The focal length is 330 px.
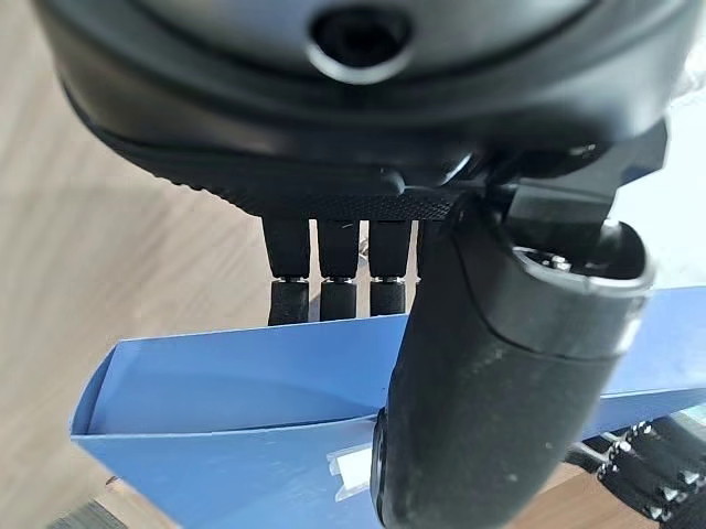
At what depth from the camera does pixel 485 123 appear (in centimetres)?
4.9

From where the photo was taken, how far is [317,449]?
12.6 cm

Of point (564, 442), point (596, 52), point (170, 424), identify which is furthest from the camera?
point (170, 424)

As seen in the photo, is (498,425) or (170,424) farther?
(170,424)

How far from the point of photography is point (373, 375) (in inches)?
4.48

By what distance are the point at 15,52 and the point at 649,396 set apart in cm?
22.2

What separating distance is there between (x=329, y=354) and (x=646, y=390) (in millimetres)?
123

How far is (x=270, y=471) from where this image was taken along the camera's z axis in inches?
5.56

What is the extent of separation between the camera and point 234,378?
0.119 meters

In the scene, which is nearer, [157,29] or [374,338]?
[157,29]

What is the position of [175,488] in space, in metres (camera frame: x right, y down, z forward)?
(-0.083, 0.092, 0.146)

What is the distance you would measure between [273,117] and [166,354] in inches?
4.14

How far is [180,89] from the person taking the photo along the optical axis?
0.047 m

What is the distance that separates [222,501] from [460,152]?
189mm

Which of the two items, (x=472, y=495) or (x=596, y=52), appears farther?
(x=472, y=495)

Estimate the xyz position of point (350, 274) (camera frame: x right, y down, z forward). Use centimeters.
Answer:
(-0.9, -0.1, 16.8)

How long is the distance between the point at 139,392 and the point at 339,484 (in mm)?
94

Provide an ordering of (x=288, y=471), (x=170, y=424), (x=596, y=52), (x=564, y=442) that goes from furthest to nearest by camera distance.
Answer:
(x=288, y=471)
(x=170, y=424)
(x=564, y=442)
(x=596, y=52)

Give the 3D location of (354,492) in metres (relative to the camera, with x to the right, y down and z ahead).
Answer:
(-0.007, 0.104, 0.162)

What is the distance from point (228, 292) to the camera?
23.3cm

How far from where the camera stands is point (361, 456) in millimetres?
131

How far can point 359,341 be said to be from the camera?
0.121 metres

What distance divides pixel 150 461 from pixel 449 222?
0.444ft
